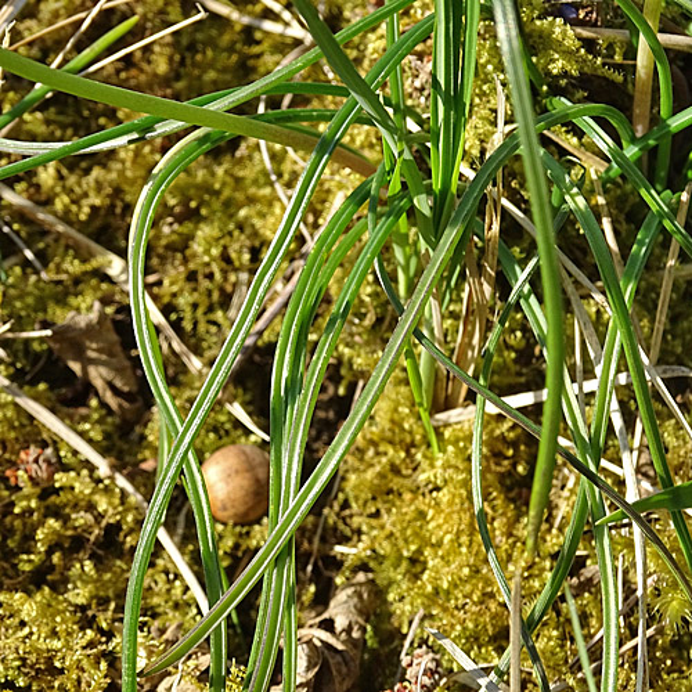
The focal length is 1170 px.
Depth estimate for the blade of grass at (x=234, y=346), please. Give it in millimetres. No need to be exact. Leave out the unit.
198

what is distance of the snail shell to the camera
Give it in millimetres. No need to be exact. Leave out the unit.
253

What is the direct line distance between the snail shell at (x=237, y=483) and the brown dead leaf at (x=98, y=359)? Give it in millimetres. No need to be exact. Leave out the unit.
49

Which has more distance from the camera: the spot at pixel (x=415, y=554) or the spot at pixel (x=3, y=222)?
spot at pixel (x=3, y=222)

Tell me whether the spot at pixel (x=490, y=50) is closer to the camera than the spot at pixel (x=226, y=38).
yes

